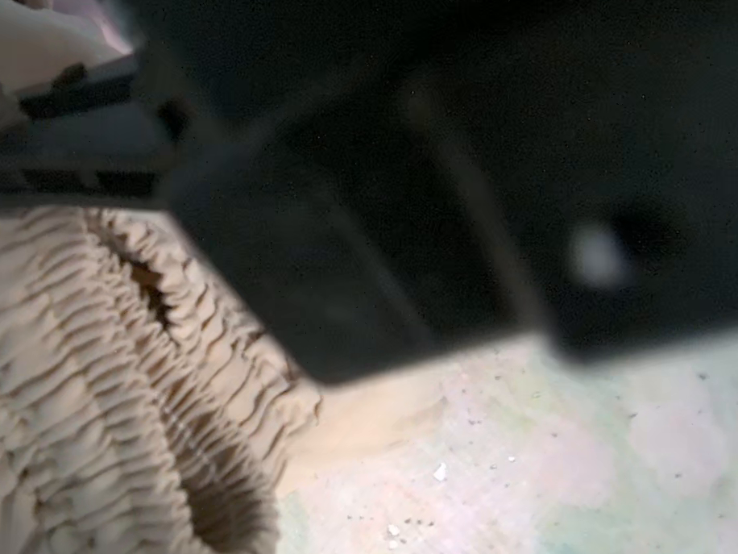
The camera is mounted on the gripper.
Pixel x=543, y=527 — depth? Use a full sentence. The depth of pixel x=543, y=527 is 0.248 metres.
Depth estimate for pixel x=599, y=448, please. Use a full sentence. Seen from the camera, pixel x=599, y=448 lies at a depth of 0.264 metres.
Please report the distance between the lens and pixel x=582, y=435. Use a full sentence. The distance from the camera to pixel x=582, y=435 is 0.262 metres.
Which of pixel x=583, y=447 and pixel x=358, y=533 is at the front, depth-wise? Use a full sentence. Between pixel x=358, y=533 and pixel x=583, y=447, the nearer to the camera turns out to be pixel x=358, y=533.
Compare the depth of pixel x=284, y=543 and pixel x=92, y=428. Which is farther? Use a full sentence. Of the pair pixel x=284, y=543 and pixel x=92, y=428, the one farther out is pixel x=284, y=543.
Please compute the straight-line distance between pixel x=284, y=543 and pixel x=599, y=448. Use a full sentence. As the crow flies, pixel x=284, y=543 to pixel x=599, y=448 is 0.141 metres.
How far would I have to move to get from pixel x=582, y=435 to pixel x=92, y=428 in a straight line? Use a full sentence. From pixel x=582, y=435 to pixel x=92, y=428 it is 0.223 metres.
